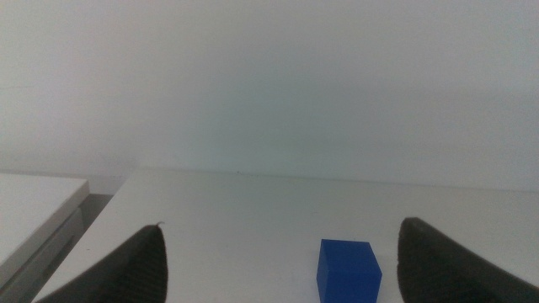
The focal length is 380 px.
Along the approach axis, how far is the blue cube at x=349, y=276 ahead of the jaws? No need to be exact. The along-axis distance from the fingertips to the blue cube at x=349, y=276 works out to 19 centimetres.
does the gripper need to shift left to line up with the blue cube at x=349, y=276 No.
